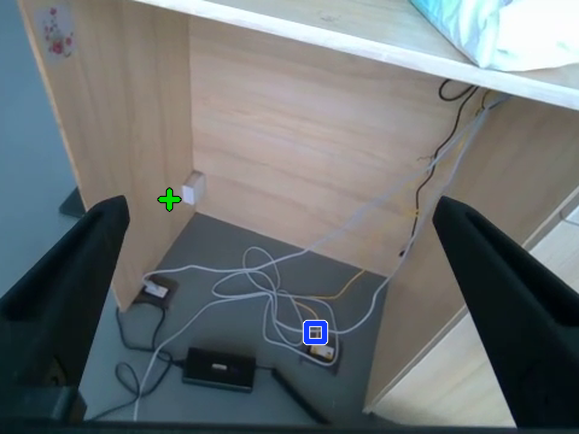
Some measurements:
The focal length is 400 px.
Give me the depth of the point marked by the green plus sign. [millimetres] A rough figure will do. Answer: 1220 millimetres
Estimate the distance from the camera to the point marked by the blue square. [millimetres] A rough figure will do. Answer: 1249 millimetres
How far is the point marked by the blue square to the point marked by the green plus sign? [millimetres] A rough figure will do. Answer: 615 millimetres
